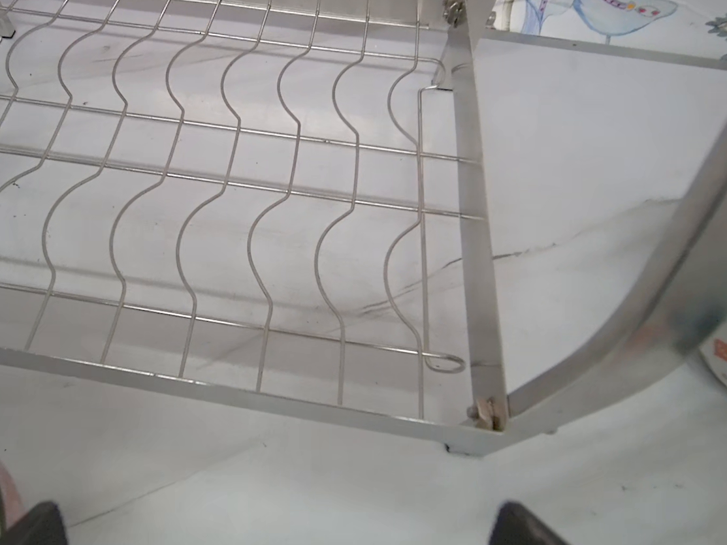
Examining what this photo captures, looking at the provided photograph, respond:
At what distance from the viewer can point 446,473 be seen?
24.2cm

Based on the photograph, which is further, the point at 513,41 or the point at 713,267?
the point at 513,41

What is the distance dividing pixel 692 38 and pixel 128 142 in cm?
51.9

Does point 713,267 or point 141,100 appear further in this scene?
point 141,100

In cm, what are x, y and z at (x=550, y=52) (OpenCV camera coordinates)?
(15.8, -18.0, 43.0)

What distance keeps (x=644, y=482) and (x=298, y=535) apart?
0.185 metres

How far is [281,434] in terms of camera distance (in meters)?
0.231

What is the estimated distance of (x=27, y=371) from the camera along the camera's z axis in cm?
21.2

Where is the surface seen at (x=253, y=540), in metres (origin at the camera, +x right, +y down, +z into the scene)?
(-0.054, 0.123, 0.206)

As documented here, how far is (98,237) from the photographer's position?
24.3 centimetres

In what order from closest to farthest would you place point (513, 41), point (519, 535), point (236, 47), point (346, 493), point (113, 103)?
1. point (519, 535)
2. point (346, 493)
3. point (113, 103)
4. point (236, 47)
5. point (513, 41)

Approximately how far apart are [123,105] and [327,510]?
28.4 centimetres

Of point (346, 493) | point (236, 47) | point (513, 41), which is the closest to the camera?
point (346, 493)

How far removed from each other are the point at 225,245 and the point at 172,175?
59 mm

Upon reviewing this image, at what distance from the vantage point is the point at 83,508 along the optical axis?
19.4 centimetres

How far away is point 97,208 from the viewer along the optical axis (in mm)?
250

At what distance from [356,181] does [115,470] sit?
21.7 cm

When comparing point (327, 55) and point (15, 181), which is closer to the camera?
point (15, 181)

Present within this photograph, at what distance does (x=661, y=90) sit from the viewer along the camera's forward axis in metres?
0.426

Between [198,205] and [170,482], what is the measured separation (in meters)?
0.152

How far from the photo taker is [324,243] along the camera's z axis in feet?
0.902

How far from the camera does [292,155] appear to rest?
0.985ft

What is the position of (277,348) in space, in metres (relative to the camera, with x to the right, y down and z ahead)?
(-0.050, 0.041, 0.247)
